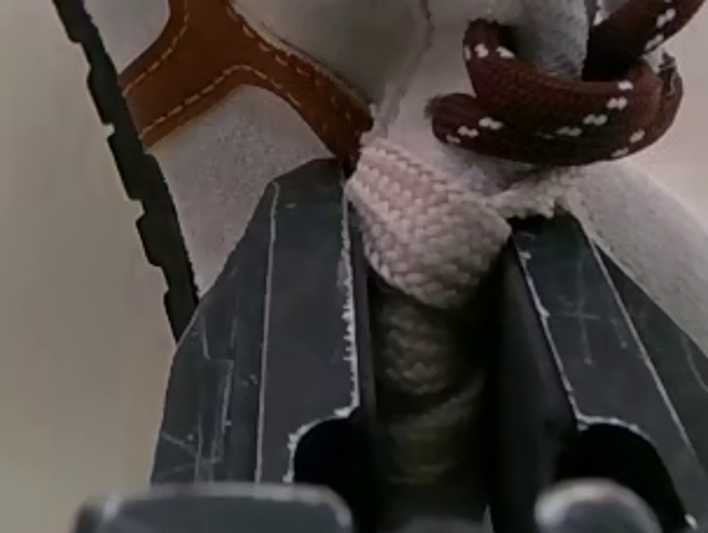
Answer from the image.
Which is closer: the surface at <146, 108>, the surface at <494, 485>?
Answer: Going with the surface at <494, 485>.
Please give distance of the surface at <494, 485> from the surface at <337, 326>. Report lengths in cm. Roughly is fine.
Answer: 2cm or so.
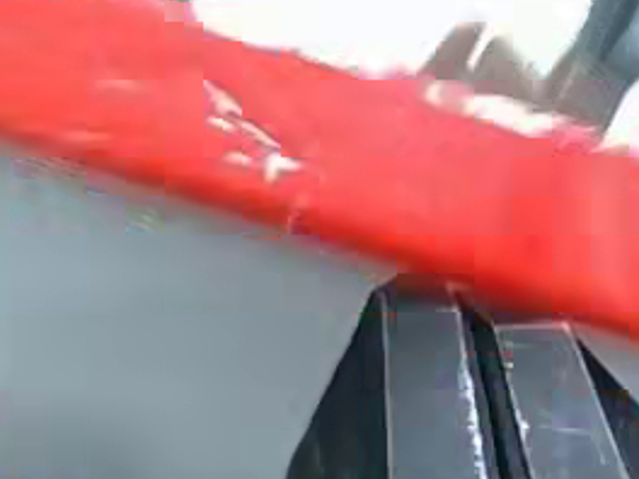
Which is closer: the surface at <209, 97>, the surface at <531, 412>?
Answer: Going with the surface at <531, 412>.
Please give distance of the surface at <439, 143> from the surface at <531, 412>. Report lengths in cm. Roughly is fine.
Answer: 4cm or so.
